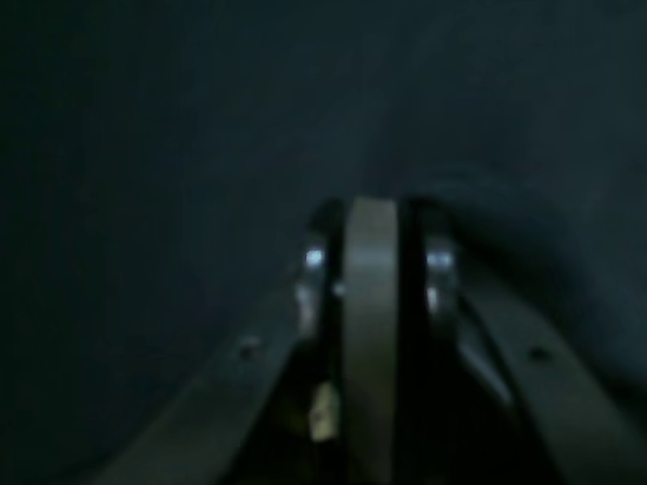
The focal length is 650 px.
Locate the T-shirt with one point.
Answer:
(109, 117)

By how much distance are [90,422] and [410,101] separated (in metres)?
0.17

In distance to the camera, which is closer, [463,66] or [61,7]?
[463,66]

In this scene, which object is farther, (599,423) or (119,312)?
(119,312)

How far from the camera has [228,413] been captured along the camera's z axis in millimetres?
73

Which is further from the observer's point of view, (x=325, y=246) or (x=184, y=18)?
(x=184, y=18)

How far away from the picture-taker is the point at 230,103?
247 millimetres

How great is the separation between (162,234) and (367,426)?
175mm

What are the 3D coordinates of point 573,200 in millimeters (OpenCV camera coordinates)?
(70, -12, 175)

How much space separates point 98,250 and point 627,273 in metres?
0.20

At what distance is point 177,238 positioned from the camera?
25.0cm

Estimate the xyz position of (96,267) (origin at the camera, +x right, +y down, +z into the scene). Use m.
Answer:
(-0.090, 0.011, 0.270)

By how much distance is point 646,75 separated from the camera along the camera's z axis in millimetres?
172

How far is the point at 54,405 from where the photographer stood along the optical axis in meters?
0.27

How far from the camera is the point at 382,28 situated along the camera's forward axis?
218mm

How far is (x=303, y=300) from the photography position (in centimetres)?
9.4

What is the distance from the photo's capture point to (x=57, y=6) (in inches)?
12.16

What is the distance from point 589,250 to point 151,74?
0.605ft
